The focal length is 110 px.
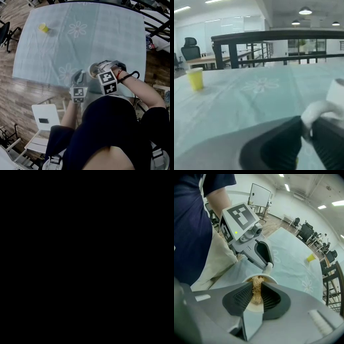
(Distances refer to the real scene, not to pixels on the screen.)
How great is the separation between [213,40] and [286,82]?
2.633 feet

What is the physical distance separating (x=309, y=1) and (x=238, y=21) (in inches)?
143.87

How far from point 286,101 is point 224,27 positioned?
5996 millimetres

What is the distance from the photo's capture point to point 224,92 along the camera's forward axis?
421 millimetres

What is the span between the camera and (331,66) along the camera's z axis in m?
0.53

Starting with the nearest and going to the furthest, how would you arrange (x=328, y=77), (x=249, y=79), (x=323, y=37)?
1. (x=328, y=77)
2. (x=249, y=79)
3. (x=323, y=37)

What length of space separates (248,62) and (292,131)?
913mm

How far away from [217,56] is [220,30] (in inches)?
203.36

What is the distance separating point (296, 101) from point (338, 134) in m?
0.22

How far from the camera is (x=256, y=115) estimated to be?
0.844ft

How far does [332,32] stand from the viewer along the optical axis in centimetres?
70.1

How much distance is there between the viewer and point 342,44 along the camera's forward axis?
464.6 cm

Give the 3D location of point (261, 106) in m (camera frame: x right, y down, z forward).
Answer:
(0.004, 0.056, 0.293)

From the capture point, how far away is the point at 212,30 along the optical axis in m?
5.25

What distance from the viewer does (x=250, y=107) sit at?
0.30 metres

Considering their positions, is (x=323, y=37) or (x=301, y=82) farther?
(x=323, y=37)

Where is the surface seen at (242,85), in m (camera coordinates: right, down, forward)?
(-0.067, 0.000, 0.470)

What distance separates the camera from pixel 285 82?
0.42 m

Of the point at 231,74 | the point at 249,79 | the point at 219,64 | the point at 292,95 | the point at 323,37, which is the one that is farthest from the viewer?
the point at 219,64

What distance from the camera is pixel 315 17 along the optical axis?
4.55 m

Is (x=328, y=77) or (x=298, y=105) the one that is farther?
(x=328, y=77)

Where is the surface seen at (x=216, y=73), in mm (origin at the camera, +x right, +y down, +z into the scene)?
(-275, -66, 725)

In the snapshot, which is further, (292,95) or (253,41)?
(253,41)
